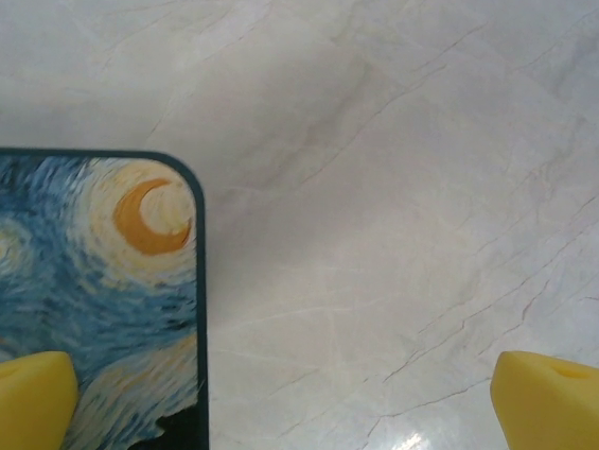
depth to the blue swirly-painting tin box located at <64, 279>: 9.7 centimeters
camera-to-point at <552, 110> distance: 24.8 centimeters
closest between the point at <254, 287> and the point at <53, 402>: the point at <53, 402>
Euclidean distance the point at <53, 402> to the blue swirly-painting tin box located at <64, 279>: 2.7 centimeters
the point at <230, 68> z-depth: 19.9 centimeters
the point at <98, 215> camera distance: 10.1 centimeters
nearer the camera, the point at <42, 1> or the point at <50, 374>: the point at <50, 374>
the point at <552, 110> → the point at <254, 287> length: 20.3 centimeters
